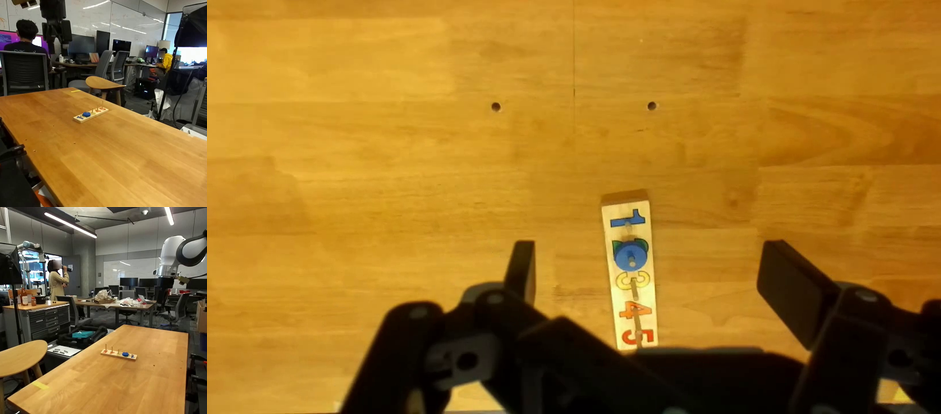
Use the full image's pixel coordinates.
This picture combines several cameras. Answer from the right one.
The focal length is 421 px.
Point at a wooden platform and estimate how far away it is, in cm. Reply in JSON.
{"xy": [613, 270], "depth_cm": 50.7}
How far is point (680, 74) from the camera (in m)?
0.417
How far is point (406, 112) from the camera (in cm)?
43.3
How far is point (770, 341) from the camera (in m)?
0.562
